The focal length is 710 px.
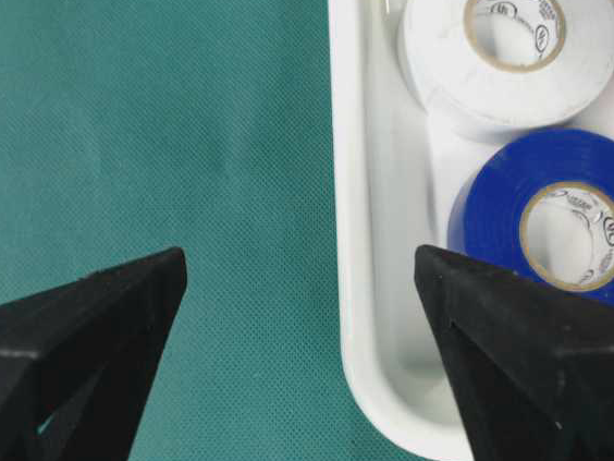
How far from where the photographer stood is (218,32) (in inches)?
10.25

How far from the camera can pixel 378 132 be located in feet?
0.82

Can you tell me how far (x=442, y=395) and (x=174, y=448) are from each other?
87mm

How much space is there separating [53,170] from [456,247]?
0.456 feet

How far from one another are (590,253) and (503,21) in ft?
0.31

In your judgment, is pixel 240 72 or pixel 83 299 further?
pixel 240 72

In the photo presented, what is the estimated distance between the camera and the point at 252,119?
0.25 m

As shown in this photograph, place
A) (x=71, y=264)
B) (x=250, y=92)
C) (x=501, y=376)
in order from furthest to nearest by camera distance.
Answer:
(x=250, y=92) → (x=71, y=264) → (x=501, y=376)

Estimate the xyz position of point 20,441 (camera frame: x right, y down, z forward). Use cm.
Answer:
(-3.5, 2.6, 8.5)

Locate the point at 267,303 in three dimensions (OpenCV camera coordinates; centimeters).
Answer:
(-1.3, 2.5, 23.8)

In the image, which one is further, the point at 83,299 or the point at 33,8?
the point at 33,8

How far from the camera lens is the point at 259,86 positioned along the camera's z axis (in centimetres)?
25.6

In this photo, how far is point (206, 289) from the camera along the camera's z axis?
0.779 feet

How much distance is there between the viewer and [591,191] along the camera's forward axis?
0.770 ft

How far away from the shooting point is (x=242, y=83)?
10.09 inches

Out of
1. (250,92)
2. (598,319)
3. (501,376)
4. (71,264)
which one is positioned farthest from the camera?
(250,92)

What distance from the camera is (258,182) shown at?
248 millimetres

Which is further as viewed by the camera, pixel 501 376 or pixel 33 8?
pixel 33 8

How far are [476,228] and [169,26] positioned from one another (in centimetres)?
13.2

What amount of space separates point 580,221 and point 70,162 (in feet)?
0.58

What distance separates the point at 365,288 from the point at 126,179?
9.8 cm

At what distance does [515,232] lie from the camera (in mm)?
228

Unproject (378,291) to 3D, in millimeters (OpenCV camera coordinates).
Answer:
(24, 21, 239)
